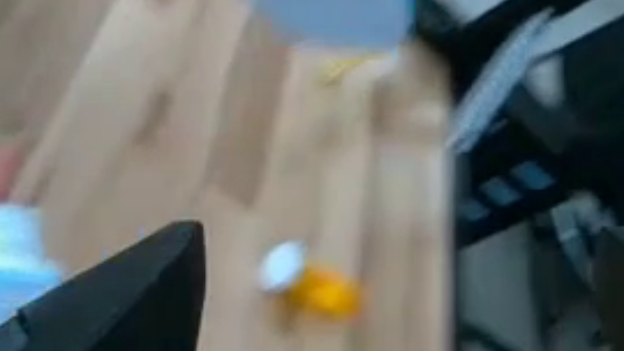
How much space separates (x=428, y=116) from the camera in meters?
0.671

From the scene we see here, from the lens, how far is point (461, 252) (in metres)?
0.608

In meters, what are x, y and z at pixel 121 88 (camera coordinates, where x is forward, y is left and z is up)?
(0.426, 0.107, 0.049)

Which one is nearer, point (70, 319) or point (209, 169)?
point (70, 319)

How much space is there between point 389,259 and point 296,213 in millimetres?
88

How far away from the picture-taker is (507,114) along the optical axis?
0.769 metres

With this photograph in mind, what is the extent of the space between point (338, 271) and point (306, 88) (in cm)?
14.3

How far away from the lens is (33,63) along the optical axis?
39.1 cm

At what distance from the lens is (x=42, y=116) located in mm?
381

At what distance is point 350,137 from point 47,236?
0.878 feet

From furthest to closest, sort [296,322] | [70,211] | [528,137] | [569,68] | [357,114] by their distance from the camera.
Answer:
[569,68], [528,137], [357,114], [296,322], [70,211]

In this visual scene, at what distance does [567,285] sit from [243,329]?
2.467 meters

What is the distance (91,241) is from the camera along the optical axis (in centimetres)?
37.0

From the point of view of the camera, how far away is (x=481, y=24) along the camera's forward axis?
27.68 inches

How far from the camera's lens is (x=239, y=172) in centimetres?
46.5

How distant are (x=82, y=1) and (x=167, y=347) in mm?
382

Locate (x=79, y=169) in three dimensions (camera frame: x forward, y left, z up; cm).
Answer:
(38.3, 11.6, 0.3)

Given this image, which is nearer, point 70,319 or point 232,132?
point 70,319

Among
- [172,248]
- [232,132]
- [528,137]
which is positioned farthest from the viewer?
[528,137]

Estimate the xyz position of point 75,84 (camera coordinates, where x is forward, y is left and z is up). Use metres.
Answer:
(0.404, 0.126, 0.049)

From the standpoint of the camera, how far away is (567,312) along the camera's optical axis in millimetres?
2581

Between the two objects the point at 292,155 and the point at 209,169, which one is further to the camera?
the point at 292,155

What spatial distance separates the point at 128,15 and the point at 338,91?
186mm
